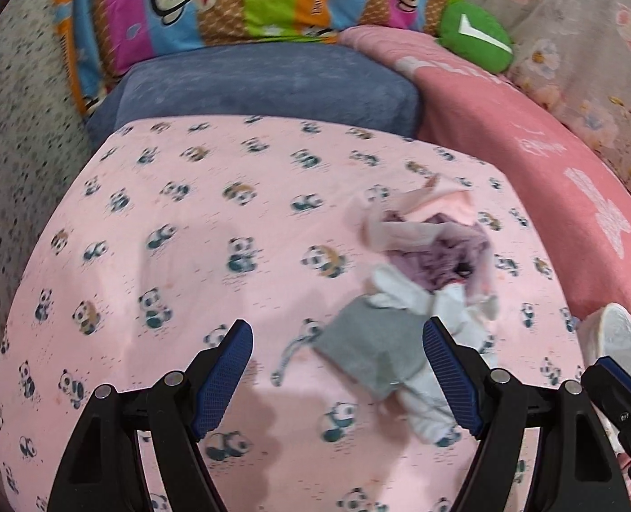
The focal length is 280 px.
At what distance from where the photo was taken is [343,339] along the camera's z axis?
7.07 inches

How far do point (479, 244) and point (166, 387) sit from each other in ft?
0.780

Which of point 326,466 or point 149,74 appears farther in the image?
point 149,74

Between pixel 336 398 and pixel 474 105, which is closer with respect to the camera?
pixel 336 398

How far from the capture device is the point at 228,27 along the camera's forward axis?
21.40 inches

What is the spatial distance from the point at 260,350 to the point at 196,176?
0.204 metres

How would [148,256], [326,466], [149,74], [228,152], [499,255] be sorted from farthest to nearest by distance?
[149,74]
[228,152]
[499,255]
[148,256]
[326,466]

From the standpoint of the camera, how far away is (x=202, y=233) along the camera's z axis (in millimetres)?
240

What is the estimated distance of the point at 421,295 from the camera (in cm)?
19.3

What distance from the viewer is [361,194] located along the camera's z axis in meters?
0.290

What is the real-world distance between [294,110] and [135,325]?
1.510 ft

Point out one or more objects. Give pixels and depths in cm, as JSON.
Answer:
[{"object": "blue cushion", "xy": [264, 85], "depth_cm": 45.0}, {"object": "pink panda-print cloth", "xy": [161, 269], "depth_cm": 21.4}]

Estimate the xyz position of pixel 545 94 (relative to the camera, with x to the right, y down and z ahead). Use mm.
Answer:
(906, -650, 667)

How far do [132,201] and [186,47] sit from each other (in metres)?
0.612

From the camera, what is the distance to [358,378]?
15.5cm

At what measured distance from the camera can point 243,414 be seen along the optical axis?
0.534ft

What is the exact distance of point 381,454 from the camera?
0.154 metres

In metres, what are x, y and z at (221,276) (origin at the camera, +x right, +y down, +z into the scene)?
(-0.078, 0.017, 0.219)
